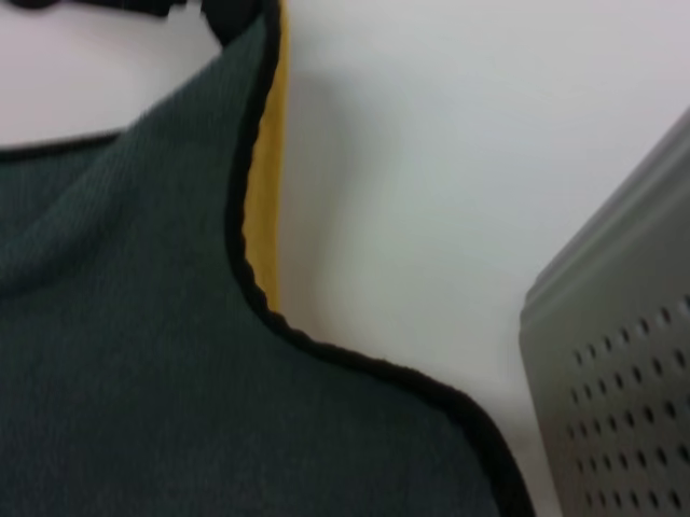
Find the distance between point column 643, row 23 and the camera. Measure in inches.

It's roughly 14.0 inches from the lens.

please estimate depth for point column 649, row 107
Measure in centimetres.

About 33.5 centimetres.

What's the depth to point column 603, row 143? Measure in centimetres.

32.8 centimetres.

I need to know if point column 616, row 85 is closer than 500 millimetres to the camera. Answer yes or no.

Yes

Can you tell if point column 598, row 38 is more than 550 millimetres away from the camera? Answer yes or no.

No

